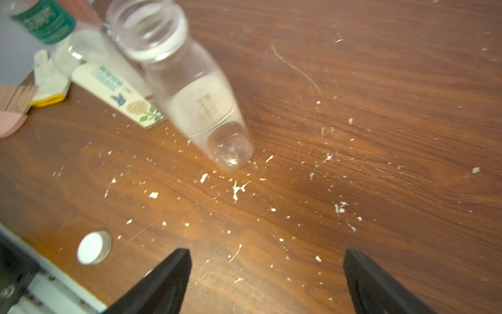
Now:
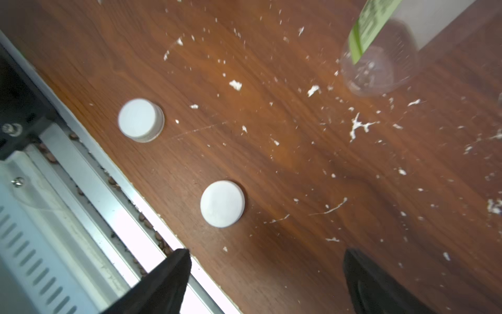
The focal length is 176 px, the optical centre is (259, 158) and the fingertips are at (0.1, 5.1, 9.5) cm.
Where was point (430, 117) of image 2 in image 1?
[282, 164]
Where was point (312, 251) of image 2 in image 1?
[226, 295]
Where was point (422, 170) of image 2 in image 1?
[286, 203]
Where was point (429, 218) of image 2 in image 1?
[299, 235]
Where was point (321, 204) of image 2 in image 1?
[225, 256]
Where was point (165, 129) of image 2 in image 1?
[112, 246]
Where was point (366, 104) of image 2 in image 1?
[239, 173]
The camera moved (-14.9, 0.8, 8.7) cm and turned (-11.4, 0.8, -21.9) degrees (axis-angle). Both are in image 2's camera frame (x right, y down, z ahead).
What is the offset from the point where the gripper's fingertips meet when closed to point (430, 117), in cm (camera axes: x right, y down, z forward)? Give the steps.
Same point in image 1: (282, 164)
Lens distortion: small
Without the rotation = (282, 164) rotated by (11.4, -0.8, 21.9) degrees = (282, 137)
Disparity in x = 282 - 430 = -148 px
Pixels from centre = 282 - 259 = 23 px
Depth = (focal length * move right - pixels from centre * move ahead) / disparity = (176 * (-14.9) - 23 * 8.7) / (-148) = (-2622.4 - 200.1) / (-148) = -2822.5 / (-148) = 19.1 cm
Right of the camera ≈ 18.6 cm
Down from the camera ≈ -4.1 cm
Offset = (right, down, depth) - fingertips = (18.6, -4.1, 19.1) - (0.1, 5.1, 9.5) = (18.5, -9.2, 9.6) cm
Between the fingers? no
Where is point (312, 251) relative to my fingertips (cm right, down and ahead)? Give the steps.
Same point in image 1: (226, 295)
Lens distortion: small
Without the rotation = (226, 295) rotated by (11.4, -0.8, 21.9) degrees = (190, 228)
Disparity in x = 190 - 312 = -122 px
Pixels from centre = 190 - 259 = -69 px
Depth = (focal length * move right - pixels from centre * move ahead) / disparity = (176 * (-14.9) - (-69) * 8.7) / (-122) = (-2622.4 - (-600.3)) / (-122) = -2022.1 / (-122) = 16.6 cm
Right of the camera ≈ 5.0 cm
Down from the camera ≈ 8.2 cm
Offset = (right, down, depth) - fingertips = (5.0, 8.2, 16.6) - (0.1, 5.1, 9.5) = (4.9, 3.1, 7.1) cm
Between the fingers? no
